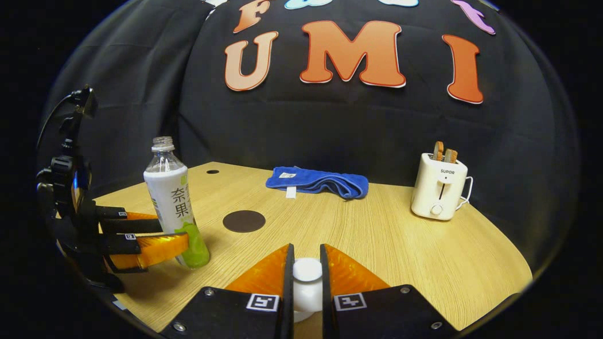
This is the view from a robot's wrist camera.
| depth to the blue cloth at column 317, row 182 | 57.5cm |
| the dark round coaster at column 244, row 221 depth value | 38.6cm |
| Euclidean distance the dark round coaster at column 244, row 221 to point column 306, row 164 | 37.5cm |
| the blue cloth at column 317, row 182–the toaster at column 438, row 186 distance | 35.8cm |
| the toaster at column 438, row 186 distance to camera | 33.3cm |
